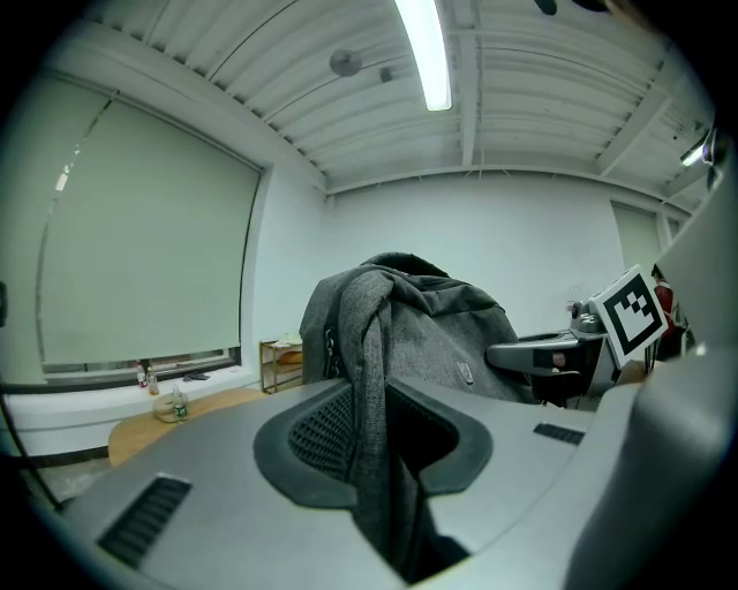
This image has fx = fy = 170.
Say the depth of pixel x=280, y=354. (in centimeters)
That's 201 centimeters.
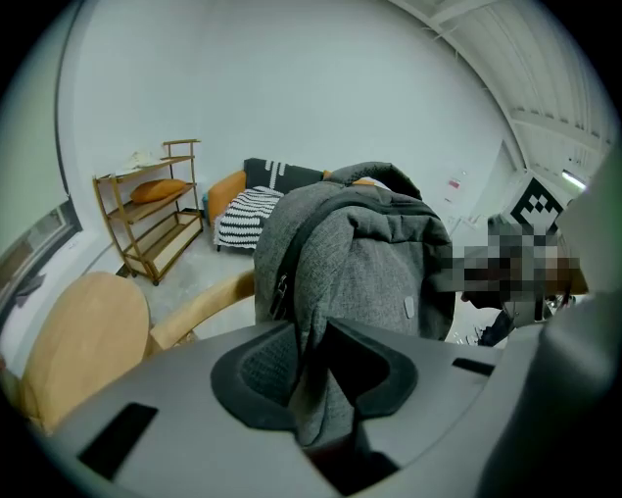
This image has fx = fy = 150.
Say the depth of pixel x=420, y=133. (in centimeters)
That's 137 centimeters.
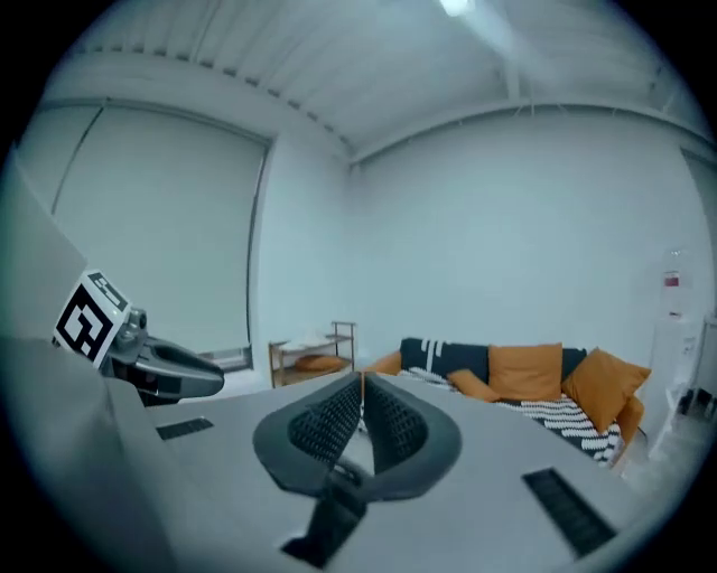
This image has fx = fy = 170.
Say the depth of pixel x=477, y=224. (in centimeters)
That's 144 centimeters.
